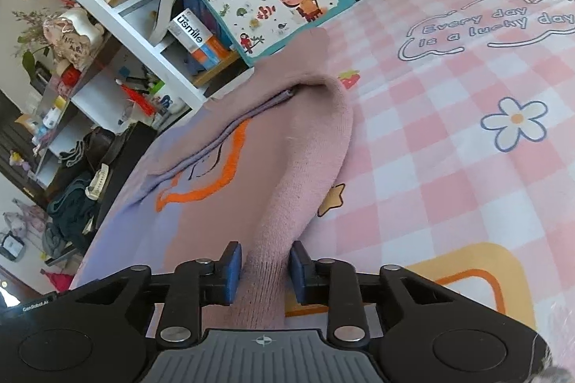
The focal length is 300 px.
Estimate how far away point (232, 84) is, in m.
0.580
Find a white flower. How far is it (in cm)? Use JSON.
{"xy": [508, 136], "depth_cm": 11.4}
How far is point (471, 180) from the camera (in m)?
0.119
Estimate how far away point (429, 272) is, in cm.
10.9
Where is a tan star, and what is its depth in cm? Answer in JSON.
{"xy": [334, 200], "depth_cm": 17.4}
